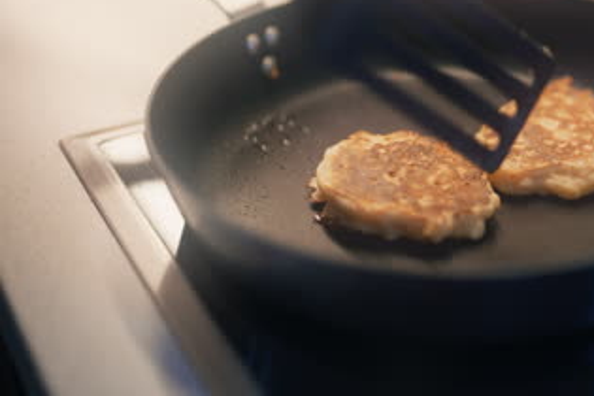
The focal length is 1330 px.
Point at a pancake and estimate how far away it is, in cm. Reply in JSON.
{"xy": [402, 187], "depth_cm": 61.7}
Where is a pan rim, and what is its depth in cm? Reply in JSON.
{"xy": [502, 272], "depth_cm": 48.5}
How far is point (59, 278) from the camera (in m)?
0.562
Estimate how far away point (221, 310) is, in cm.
54.8
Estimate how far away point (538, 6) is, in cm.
73.5
